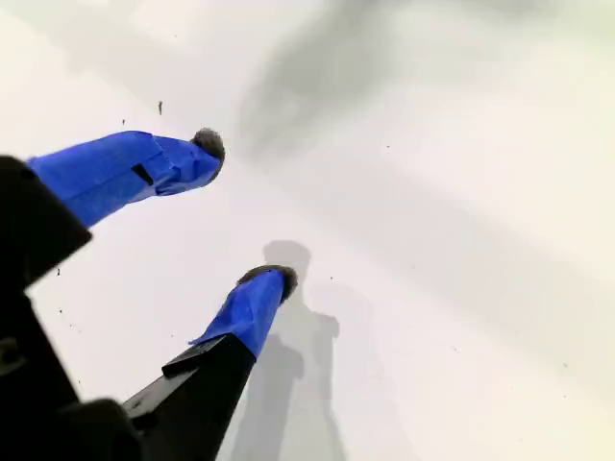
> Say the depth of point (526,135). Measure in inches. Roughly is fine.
6 in.
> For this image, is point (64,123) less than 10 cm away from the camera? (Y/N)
N
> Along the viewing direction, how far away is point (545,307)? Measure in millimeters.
Roughly 142 mm.
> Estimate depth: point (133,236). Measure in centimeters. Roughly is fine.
It's roughly 19 cm from the lens.
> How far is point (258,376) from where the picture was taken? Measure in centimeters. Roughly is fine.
16 cm or so.
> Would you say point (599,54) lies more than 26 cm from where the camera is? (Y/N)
N
